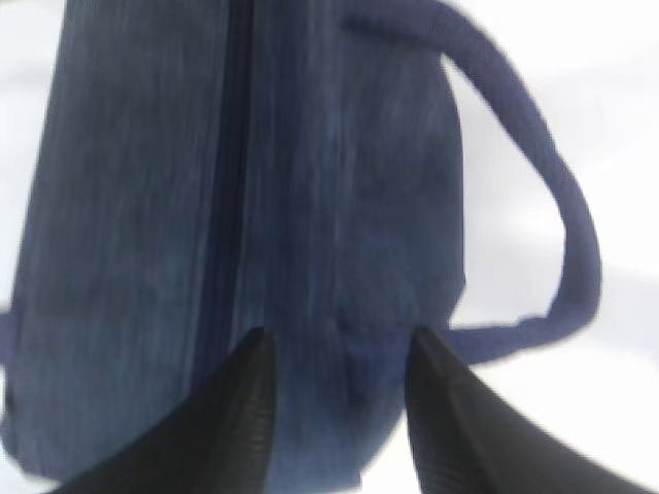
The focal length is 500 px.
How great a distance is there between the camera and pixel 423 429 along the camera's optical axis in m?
0.097

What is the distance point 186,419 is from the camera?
0.261 ft

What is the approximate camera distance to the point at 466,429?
7.5 centimetres

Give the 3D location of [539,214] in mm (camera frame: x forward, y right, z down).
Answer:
(233, 96, -7)

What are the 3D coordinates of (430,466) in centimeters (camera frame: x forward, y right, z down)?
(9.3, 1.8, 4.3)

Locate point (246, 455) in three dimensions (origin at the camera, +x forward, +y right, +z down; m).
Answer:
(0.089, -0.014, 0.039)

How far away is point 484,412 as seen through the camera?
8.0cm

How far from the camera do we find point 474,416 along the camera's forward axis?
3.11 inches

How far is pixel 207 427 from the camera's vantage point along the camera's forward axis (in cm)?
7.7

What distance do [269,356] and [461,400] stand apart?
0.137 feet

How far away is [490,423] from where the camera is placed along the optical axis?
0.077 metres

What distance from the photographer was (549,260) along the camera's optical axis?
23.2cm

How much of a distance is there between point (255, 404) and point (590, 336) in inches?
7.68

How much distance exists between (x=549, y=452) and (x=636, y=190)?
0.204 metres

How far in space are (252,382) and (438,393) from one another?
0.033 meters

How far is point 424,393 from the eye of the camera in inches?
3.76

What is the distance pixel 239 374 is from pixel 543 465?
0.052 meters

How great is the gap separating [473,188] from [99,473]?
0.663 feet
